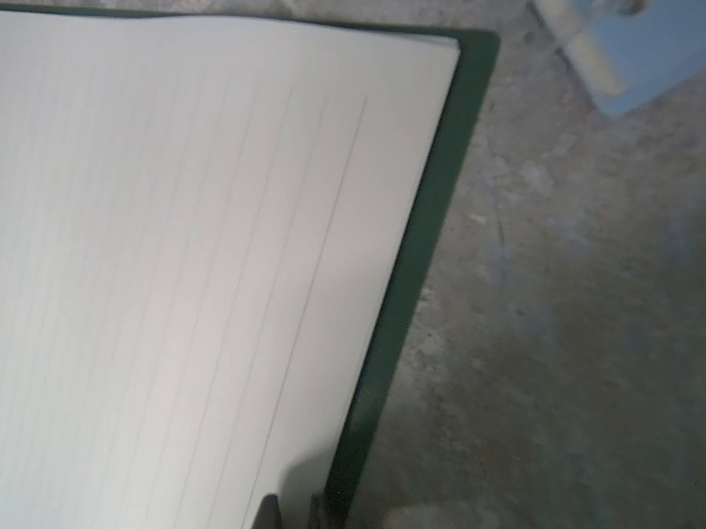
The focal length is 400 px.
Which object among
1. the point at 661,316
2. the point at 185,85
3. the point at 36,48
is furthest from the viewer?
the point at 36,48

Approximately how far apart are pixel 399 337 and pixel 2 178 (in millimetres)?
160

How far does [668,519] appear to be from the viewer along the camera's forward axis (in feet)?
0.251

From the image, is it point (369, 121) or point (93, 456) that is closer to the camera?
point (369, 121)

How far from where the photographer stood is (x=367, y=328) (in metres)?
0.093

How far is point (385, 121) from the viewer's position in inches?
3.71

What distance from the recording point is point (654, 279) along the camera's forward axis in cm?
7.9

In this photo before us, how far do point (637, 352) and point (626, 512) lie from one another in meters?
0.027

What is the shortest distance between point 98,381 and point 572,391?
128 millimetres

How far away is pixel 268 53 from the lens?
105 millimetres

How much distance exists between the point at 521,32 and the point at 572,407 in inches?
2.67

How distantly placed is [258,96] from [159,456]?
9.8cm

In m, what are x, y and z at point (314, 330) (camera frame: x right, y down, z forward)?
(-0.010, 0.015, 0.097)

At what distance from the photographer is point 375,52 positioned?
0.096 m

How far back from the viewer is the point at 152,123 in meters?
0.115

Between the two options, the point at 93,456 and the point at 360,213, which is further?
the point at 93,456

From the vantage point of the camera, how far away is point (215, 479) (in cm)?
10.2

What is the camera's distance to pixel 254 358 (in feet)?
0.329

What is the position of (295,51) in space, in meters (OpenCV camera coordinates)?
(-0.015, -0.049, 0.102)

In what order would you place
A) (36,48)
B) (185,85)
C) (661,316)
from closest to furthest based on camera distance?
(661,316), (185,85), (36,48)

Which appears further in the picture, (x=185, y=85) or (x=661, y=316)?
(x=185, y=85)

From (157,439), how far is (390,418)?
0.069 meters

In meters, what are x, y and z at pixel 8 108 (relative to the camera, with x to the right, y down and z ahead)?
(-0.133, -0.056, 0.139)
